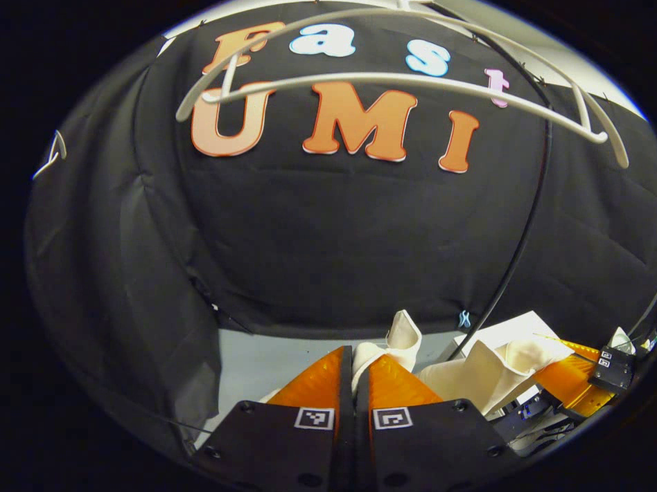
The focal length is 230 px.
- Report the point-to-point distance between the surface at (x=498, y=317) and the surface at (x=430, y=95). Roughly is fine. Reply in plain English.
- Estimated: 125 centimetres.
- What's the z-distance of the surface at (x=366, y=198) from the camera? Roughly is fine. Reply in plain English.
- Close to 74 centimetres.
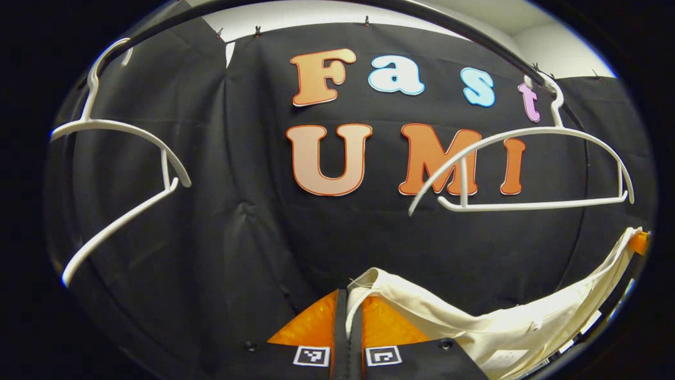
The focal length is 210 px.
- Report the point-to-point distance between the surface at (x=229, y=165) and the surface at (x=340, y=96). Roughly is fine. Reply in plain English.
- Estimated: 53 centimetres.
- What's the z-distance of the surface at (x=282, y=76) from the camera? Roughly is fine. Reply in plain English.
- Close to 72 centimetres.
